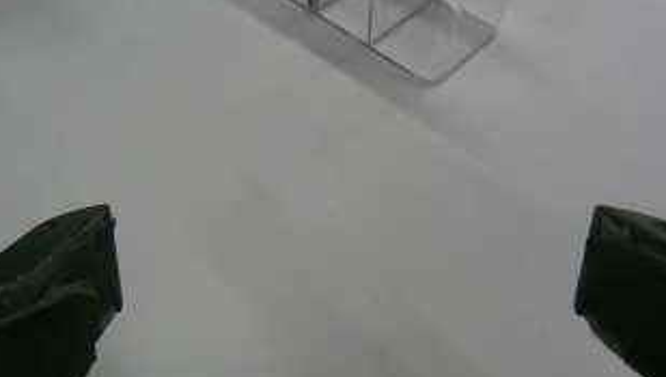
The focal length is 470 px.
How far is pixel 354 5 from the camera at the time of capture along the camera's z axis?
256 millimetres

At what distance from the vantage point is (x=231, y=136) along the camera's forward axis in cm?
22.3

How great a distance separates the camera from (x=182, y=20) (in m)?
0.27

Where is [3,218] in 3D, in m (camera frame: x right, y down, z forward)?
(-0.148, 0.014, 0.199)

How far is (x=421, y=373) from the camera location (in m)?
0.17

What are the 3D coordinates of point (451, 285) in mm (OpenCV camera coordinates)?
(45, 37, 183)

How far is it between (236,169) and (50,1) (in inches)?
7.20

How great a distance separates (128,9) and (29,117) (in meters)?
0.09

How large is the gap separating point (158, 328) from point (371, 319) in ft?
0.27

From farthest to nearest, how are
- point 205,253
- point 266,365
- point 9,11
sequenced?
point 9,11 > point 205,253 > point 266,365

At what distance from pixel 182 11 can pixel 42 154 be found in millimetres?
116

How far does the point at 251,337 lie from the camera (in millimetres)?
172

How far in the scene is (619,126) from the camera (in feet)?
0.73

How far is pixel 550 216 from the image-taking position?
19.9cm

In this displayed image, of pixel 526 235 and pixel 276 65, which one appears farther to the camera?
pixel 276 65

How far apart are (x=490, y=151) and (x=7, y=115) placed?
0.24 m

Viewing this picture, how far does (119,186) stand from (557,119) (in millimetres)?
205

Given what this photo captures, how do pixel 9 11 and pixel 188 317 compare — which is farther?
pixel 9 11

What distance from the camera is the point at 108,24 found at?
26.8cm

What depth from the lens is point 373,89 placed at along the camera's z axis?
238mm

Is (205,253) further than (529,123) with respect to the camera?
No

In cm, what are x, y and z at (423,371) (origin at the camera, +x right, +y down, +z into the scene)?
(3.2, 6.5, 16.6)

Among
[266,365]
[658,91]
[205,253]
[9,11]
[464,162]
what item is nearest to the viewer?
[266,365]
